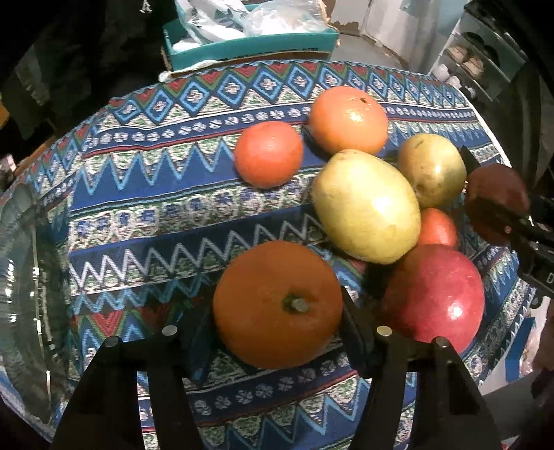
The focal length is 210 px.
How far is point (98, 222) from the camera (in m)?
0.110
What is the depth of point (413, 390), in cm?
10.1
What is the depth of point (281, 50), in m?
0.298
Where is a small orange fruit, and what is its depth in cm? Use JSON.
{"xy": [268, 149], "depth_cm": 11.8}
